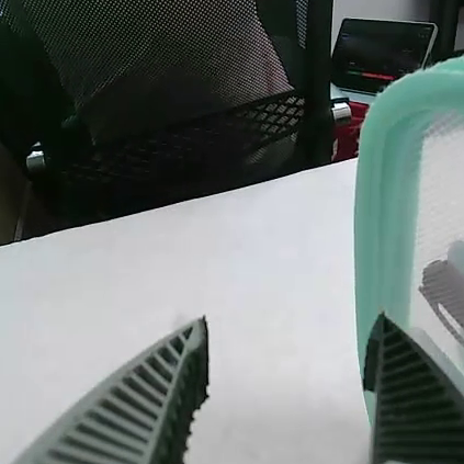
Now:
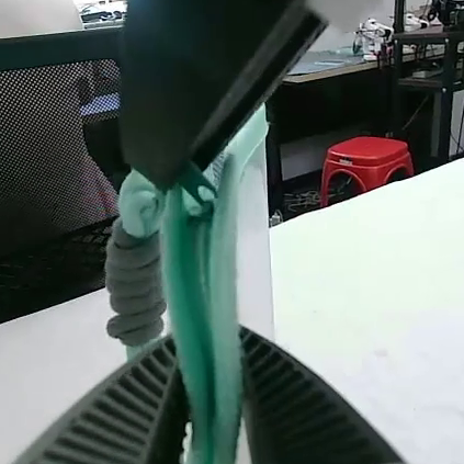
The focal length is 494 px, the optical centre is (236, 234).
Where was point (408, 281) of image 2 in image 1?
out of view
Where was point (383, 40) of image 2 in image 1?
out of view
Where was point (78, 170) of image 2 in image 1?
[248, 39]
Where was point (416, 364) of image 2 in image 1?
out of view
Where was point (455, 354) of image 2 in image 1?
out of view
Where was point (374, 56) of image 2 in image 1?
out of view
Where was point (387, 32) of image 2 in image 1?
out of view
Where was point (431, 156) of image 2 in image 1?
out of view
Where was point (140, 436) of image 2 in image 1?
on the gripper
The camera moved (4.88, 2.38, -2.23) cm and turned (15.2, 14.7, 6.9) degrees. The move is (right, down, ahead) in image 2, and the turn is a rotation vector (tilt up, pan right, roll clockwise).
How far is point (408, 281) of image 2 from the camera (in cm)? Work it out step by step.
Match in image 1: out of view, so can't triangulate
Depth ~ 44.0 cm
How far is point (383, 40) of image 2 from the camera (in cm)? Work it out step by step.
Match in image 1: out of view, so can't triangulate
Depth ~ 202.5 cm
